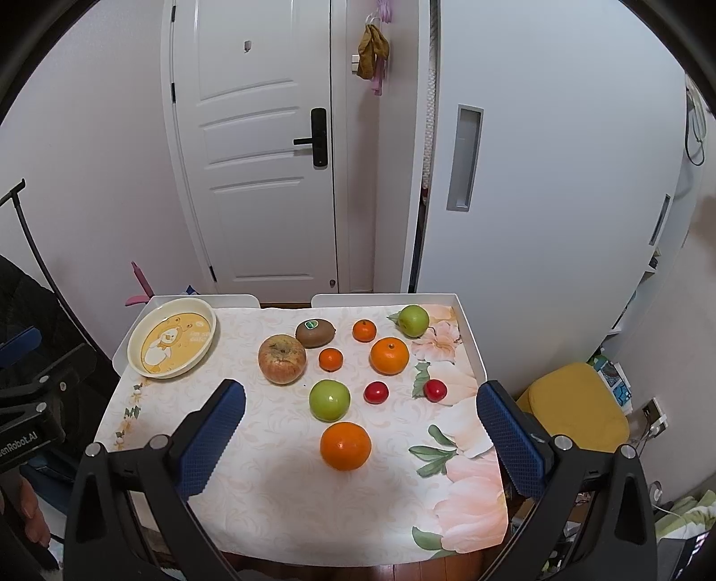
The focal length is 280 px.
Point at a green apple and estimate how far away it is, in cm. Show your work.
Location: (329, 400)
Opposite edges: (309, 395), (349, 405)
Size in pixels = sqrt((349 - 309)^2 + (405 - 395)^2) = 41 px
True size: about 5.2 cm
Depth = focal length * true size / size in pixels = 280 * 5.2 / 41 = 35.5 cm
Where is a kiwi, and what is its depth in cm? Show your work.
Location: (314, 331)
Opposite edges: (295, 333), (334, 333)
Size in pixels = 334 - 295 = 39 px
True size: about 6.4 cm
Depth = focal length * true size / size in pixels = 280 * 6.4 / 39 = 45.9 cm
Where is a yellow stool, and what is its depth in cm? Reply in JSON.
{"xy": [570, 400], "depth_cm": 65.5}
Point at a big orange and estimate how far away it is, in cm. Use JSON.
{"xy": [347, 444], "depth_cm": 27.6}
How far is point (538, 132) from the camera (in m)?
0.347
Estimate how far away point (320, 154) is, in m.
1.060
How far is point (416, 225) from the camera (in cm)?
48.3
